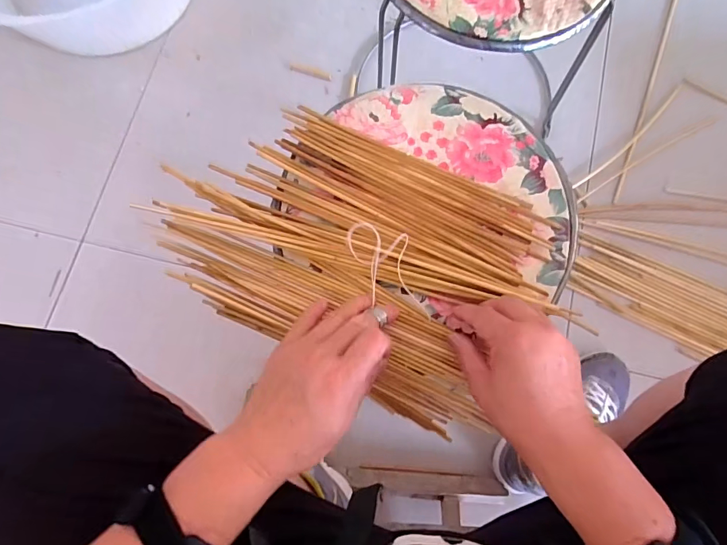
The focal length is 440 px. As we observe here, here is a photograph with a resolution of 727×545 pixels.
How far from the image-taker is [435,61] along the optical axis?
0.82 m

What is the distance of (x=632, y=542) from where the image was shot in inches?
9.81

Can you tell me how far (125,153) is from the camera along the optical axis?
2.619 ft

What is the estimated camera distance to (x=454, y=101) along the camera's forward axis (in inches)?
17.35

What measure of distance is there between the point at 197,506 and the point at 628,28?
1005 mm

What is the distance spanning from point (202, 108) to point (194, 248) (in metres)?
0.51

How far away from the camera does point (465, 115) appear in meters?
0.44

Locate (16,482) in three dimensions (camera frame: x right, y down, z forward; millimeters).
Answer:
(-243, 148, 327)

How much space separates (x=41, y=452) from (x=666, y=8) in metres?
1.14

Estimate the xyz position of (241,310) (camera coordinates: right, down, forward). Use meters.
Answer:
(-0.107, 0.033, 0.399)

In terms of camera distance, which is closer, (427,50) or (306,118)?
(306,118)

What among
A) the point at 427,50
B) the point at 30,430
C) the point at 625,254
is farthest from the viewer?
the point at 427,50

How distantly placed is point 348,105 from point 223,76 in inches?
20.00

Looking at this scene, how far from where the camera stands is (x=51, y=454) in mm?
340

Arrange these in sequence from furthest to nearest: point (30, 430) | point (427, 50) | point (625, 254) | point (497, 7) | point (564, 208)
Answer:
point (427, 50), point (625, 254), point (497, 7), point (564, 208), point (30, 430)

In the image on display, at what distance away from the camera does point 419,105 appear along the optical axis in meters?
0.44

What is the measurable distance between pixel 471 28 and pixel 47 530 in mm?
567

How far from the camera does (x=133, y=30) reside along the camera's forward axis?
0.80m

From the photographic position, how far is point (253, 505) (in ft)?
0.96

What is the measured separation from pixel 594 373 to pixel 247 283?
0.53 metres

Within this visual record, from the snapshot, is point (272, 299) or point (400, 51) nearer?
point (272, 299)

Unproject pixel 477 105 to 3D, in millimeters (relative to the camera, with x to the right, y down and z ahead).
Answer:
(116, -169, 439)

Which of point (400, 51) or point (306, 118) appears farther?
point (400, 51)
